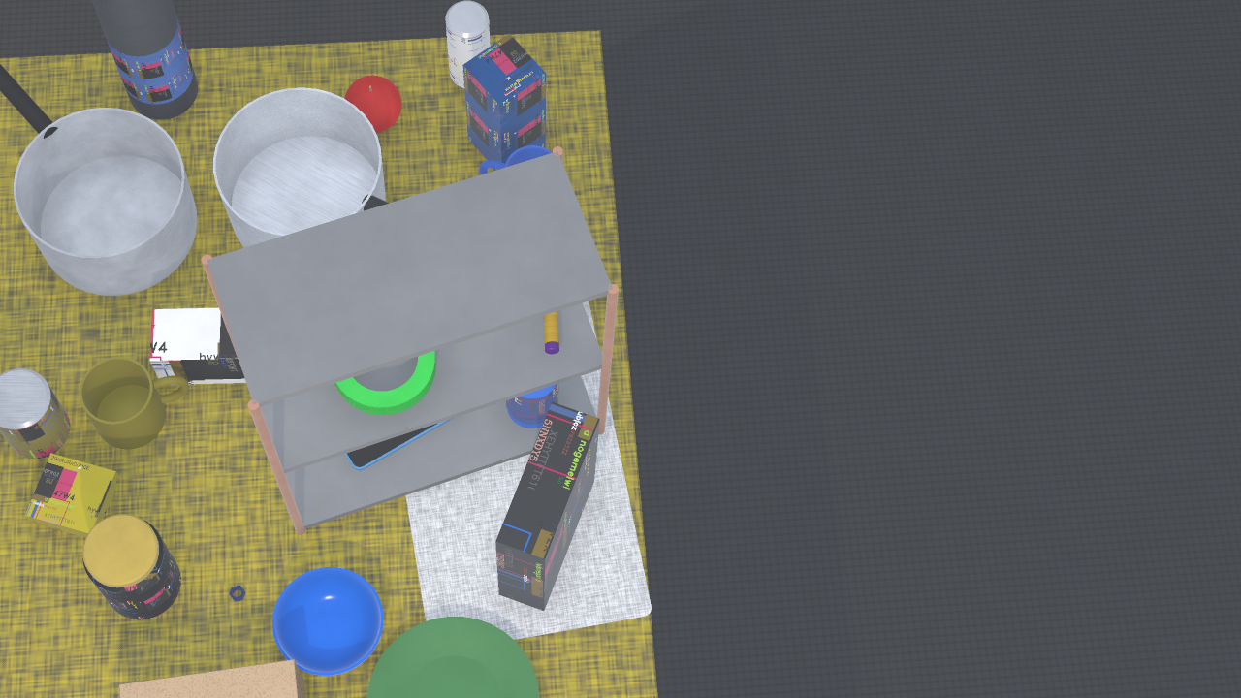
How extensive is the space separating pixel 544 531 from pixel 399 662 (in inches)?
10.84

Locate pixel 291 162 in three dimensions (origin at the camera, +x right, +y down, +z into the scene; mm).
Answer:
(-414, -235, 2468)

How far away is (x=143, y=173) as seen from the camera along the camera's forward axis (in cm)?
245.4

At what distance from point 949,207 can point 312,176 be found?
4.376 feet

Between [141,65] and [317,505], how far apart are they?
1.885ft

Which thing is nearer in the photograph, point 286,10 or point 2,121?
point 2,121

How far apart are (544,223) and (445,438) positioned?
42.9 centimetres

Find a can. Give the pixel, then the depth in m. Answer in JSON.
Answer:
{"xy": [31, 414], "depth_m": 2.216}

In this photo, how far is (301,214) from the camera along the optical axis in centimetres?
244.1

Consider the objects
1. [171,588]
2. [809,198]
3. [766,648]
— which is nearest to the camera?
[171,588]

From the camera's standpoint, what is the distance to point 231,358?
2.284 m

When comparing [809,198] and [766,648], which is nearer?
[766,648]

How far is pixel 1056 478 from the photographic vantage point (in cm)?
321.2

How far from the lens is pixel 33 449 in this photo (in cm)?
227.6

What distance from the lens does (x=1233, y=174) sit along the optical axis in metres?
3.441

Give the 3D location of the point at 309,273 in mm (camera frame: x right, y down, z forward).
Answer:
(-310, -75, 1961)

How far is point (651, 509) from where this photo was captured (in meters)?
3.164

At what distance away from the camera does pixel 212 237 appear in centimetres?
242.9

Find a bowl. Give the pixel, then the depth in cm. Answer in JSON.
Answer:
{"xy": [328, 620], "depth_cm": 224.7}
